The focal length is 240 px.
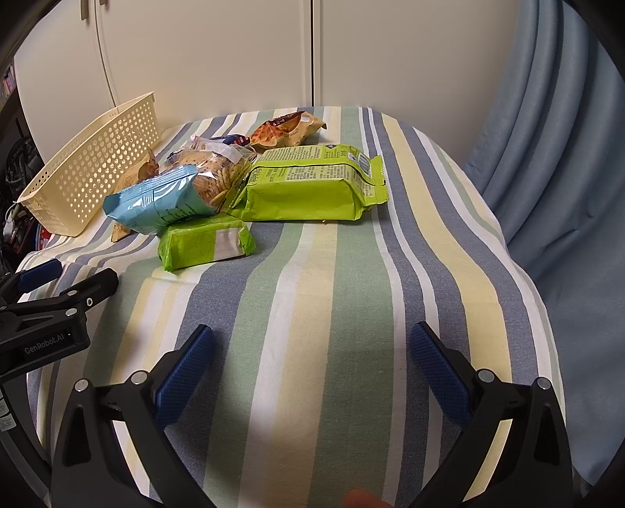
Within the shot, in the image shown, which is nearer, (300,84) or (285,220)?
(285,220)

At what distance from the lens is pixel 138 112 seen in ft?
0.894

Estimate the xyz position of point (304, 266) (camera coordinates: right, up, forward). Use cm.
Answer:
(-0.5, -0.6, 15.3)

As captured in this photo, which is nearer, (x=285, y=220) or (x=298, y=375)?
(x=298, y=375)

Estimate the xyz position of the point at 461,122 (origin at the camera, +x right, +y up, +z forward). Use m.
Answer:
(0.331, 0.299, 0.395)

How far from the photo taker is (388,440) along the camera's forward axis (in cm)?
8.0

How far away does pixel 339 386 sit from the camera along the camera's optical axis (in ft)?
0.322

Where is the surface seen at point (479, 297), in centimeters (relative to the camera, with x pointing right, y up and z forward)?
(10.4, -2.5, 12.1)

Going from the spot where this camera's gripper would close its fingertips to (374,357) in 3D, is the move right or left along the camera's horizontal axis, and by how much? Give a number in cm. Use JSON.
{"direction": "right", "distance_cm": 2.9}

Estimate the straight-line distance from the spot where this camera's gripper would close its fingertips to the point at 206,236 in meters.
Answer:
0.091

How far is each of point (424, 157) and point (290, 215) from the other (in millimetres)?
234

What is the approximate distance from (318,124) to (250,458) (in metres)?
0.340

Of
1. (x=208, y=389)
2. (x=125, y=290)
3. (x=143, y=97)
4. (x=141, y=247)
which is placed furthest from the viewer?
(x=143, y=97)

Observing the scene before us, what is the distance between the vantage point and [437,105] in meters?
0.374

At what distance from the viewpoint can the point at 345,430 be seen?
0.085 m

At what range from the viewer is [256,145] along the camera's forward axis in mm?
287

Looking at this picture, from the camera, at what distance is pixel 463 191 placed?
25.7 centimetres

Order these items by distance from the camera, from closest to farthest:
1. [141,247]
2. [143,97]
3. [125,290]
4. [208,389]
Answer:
[208,389], [125,290], [141,247], [143,97]

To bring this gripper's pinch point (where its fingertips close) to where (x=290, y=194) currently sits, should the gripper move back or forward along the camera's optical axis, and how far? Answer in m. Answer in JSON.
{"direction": "forward", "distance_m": 0.074}

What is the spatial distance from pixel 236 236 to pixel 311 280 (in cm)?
6.5

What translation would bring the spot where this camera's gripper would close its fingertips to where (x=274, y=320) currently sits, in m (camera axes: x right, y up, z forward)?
(-0.020, 0.005, -0.010)

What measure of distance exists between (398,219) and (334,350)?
16.0 cm

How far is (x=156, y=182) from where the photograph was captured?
0.449 ft

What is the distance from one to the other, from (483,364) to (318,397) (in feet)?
0.293

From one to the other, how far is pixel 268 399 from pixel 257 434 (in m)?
0.018

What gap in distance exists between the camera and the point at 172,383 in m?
0.066

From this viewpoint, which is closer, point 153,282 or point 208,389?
point 208,389
